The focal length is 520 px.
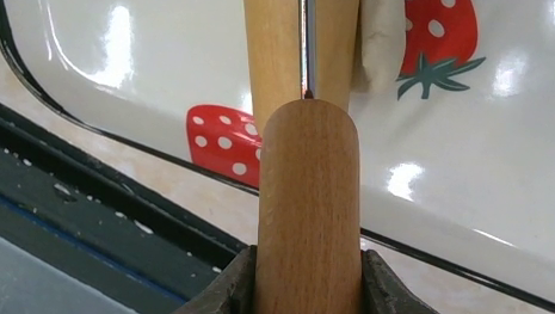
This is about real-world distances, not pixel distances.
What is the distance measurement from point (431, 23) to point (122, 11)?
0.14m

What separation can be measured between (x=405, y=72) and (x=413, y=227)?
0.09 m

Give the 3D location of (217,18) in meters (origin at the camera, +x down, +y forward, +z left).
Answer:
(-0.060, 0.234, 0.025)

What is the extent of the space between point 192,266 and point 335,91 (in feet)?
0.76

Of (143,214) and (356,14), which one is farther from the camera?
(143,214)

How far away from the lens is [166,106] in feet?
0.92

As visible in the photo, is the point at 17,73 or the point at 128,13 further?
the point at 17,73

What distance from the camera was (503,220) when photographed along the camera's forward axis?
0.24 m

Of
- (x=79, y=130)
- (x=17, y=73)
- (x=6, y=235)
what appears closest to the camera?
(x=17, y=73)

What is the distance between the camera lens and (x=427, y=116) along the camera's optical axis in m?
0.22

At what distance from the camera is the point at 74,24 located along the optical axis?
0.876 ft

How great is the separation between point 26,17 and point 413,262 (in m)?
0.24

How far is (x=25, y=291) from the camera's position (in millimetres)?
504

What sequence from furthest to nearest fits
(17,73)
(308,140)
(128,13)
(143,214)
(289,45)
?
(143,214) → (17,73) → (128,13) → (289,45) → (308,140)

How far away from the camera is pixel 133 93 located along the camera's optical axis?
28.2cm

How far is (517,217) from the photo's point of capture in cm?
23.9

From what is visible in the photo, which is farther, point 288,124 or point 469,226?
point 469,226

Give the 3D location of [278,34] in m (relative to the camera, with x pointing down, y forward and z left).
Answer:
(-0.040, 0.173, -0.001)

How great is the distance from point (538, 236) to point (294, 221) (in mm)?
174

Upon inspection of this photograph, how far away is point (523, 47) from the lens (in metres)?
0.19

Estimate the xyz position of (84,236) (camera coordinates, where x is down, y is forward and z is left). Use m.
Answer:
(0.061, 0.404, 0.146)

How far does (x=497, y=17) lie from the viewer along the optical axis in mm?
187

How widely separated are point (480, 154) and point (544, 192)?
3.5 cm
